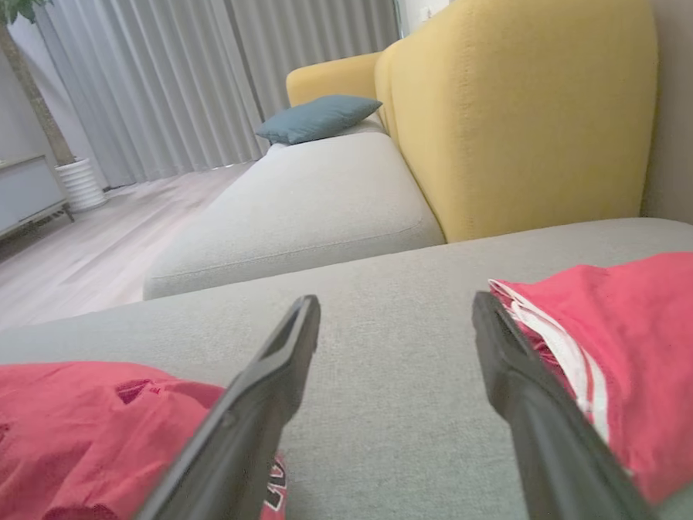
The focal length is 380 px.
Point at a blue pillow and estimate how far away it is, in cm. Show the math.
Pixel: (310, 122)
Opposite edges: (266, 138), (374, 100)
Span in pixels = √((374 - 266)² + (138 - 100)²) = 114 px
Real span ≈ 53.8 cm
Depth = focal length · real span / span in pixels = 380 · 53.8 / 114 = 179.3 cm
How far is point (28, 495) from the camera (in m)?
0.145
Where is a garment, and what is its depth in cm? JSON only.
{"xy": [69, 431], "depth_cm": 16.5}
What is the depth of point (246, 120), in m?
3.565
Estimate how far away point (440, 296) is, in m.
0.369
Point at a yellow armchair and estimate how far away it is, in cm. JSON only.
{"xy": [512, 87], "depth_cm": 51.0}
